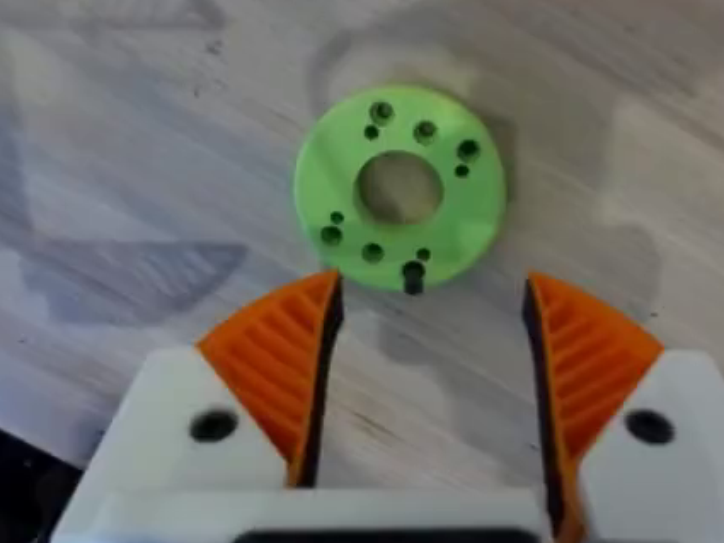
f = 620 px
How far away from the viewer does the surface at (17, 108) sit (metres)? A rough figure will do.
0.29 metres
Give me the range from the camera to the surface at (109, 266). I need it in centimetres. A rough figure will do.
31 centimetres
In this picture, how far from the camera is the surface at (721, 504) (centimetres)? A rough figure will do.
11 centimetres
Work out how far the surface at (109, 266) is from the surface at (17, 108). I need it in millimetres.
81 millimetres
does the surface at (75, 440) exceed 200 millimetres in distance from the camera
Yes
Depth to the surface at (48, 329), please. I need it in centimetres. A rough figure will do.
33 centimetres
